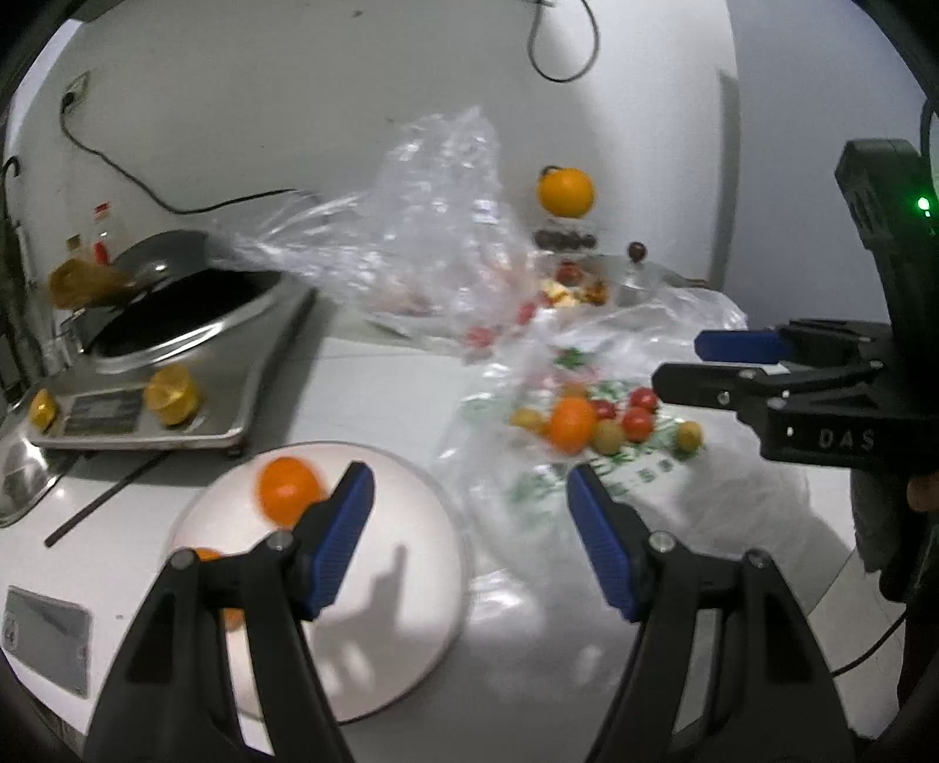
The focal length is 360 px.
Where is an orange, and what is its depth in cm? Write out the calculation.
Pixel: (572, 422)
Edges: (561, 450), (582, 398)
Size in pixels = sqrt((582 - 561)^2 + (450 - 398)^2) = 56 px
Real size ≈ 4.1 cm
Depth = focal length * real size / size in pixels = 360 * 4.1 / 56 = 26.4 cm
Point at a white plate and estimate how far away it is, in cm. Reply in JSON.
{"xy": [392, 621], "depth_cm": 14.6}
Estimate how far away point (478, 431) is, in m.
0.27
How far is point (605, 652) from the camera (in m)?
0.13
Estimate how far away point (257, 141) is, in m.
0.44
